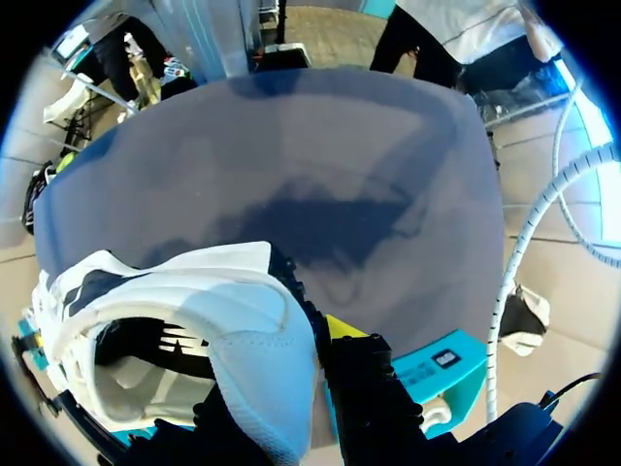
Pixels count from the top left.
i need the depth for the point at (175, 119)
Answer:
28.8 centimetres
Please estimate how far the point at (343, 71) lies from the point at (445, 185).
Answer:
32.8 centimetres
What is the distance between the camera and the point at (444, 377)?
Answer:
26.2 centimetres
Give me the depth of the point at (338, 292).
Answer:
34.2 centimetres
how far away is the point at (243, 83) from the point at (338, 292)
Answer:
43.5 centimetres
